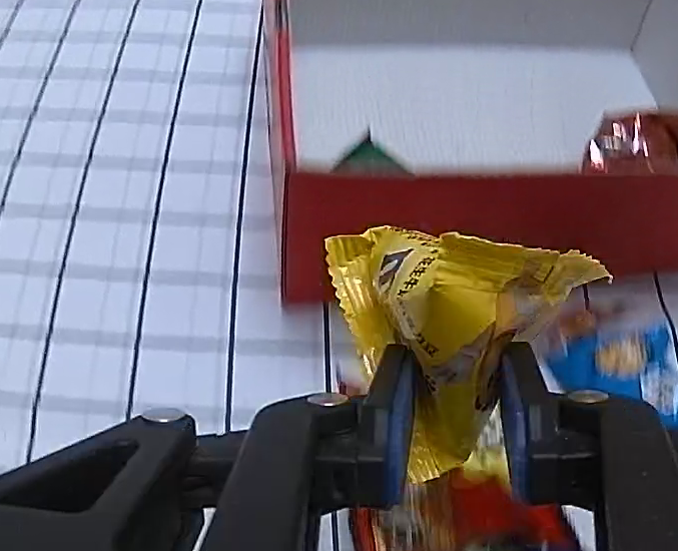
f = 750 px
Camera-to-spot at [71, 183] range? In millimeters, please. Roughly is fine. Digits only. 419
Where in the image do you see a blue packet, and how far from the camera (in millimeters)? [630, 364], 339 mm
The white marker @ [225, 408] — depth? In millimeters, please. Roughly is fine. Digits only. not in this picture
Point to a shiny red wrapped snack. [640, 143]
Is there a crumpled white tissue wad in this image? no
